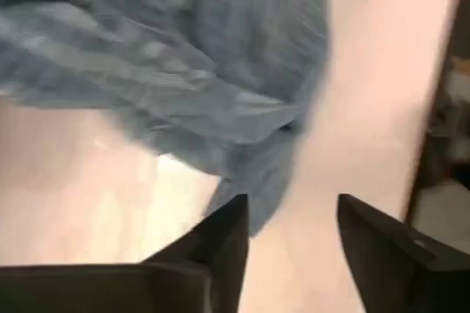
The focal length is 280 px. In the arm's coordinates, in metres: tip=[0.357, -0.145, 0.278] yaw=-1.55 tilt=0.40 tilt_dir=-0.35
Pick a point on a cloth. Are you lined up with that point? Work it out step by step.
Cloth: at (199, 69)
Where the gripper would land: (244, 178)
Offset right in the image ≈ -0.058 m
Offset up in the image ≈ 0.141 m
Image right, in the arm's axes = (cos(yaw), sin(yaw)) = (cos(-1.55), sin(-1.55)) = (0.021, -1.000)
Image up, in the arm's axes = (-sin(yaw), cos(yaw)) = (1.000, 0.021)
Move = offset right · image right + offset up · image up = -0.058 · (0.021, -1.000) + 0.141 · (1.000, 0.021) = (0.140, 0.061) m
Goal = tip + move = (0.357, -0.145) + (0.140, 0.061) = (0.497, -0.084) m
Length of the move = √(0.140² + 0.061²) = 0.153 m
Lined up (within 0.02 m)? 0.153 ≥ 0.02, so no
